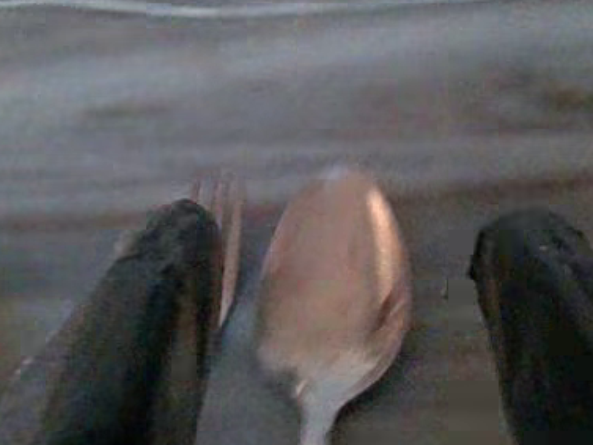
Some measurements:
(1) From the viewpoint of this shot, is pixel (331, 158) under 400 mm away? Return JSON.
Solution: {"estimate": true}
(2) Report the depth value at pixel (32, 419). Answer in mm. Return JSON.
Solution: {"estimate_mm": 58}
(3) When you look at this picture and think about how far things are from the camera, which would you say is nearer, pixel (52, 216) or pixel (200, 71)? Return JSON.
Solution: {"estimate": "pixel (52, 216)"}
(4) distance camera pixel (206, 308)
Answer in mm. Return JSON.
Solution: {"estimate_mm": 89}
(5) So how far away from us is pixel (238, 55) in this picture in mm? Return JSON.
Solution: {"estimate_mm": 301}
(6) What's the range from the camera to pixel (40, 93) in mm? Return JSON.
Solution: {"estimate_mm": 309}
